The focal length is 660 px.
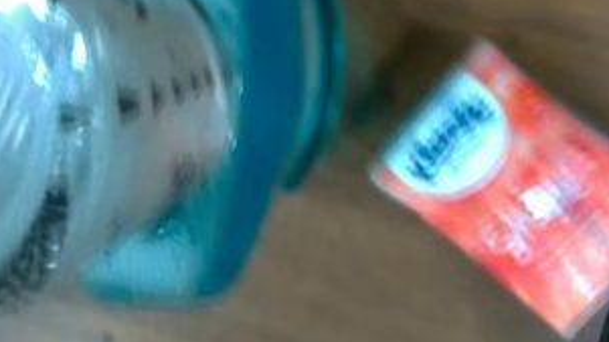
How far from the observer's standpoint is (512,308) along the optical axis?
22.5 centimetres

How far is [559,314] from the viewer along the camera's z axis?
19.6cm

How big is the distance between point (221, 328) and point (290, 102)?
0.523 ft

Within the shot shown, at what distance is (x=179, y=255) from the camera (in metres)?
0.100

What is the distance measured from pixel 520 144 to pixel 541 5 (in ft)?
0.167

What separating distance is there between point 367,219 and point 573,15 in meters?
0.093

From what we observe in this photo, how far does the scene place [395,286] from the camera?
0.753ft

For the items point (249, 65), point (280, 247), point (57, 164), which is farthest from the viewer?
point (280, 247)

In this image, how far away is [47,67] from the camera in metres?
0.051

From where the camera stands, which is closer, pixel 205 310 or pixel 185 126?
pixel 185 126

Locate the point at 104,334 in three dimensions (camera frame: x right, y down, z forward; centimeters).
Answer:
(-7.5, 6.0, 25.0)

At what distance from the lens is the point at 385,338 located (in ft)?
0.766

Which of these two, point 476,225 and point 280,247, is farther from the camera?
point 280,247

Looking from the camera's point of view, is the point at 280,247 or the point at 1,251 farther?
the point at 280,247

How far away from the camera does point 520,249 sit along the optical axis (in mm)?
192

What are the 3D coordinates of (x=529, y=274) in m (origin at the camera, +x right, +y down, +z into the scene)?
(0.064, 0.029, 0.194)

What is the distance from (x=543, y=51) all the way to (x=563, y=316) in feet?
0.262

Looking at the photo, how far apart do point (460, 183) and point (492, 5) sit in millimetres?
60

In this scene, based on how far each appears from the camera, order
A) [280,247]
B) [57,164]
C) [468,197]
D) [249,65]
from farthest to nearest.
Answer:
1. [280,247]
2. [468,197]
3. [249,65]
4. [57,164]

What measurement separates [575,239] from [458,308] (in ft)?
0.175

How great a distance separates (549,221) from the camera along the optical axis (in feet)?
0.618

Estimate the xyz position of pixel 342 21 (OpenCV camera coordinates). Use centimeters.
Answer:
(1.3, -5.0, 21.4)

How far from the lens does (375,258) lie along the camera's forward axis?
0.750 ft
